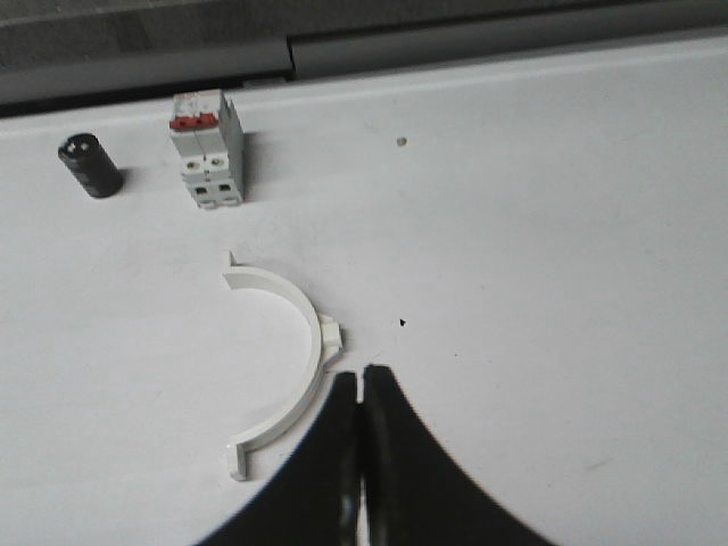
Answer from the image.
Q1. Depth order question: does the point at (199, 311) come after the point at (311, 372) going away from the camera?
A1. yes

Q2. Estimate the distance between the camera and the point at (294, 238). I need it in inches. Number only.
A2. 16.5

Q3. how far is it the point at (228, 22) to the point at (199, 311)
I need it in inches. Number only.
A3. 9.1

